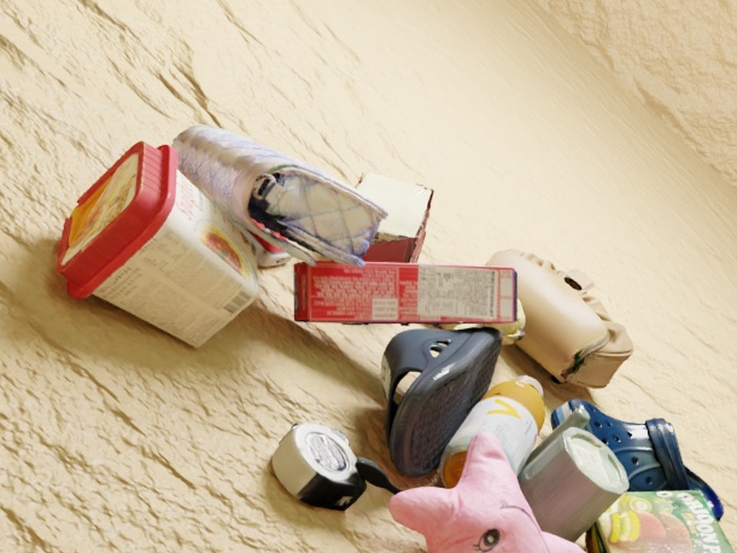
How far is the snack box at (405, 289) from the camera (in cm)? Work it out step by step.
Endpoints: (294, 290), (517, 296)
Real size ≈ 20.9 cm
Apparent size = sqrt((517 - 294)^2 + (296 - 290)^2) = 223 px
Focal length ≈ 1110 px
Distance from the camera = focal length * real size / apparent size = 1110 * 20.9 / 223 = 104.0 cm
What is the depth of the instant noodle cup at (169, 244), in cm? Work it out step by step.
Endpoints: (92, 183), (218, 331)
Real size ≈ 15.2 cm
Apparent size = sqrt((218 - 92)^2 + (331 - 183)^2) = 194 px
Distance from the camera = focal length * real size / apparent size = 1110 * 15.2 / 194 = 87.0 cm
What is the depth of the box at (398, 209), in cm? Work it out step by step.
Endpoints: (392, 178), (393, 262)
Real size ≈ 8.9 cm
Apparent size = sqrt((393 - 392)^2 + (262 - 178)^2) = 84 px
Distance from the camera = focal length * real size / apparent size = 1110 * 8.9 / 84 = 117.6 cm
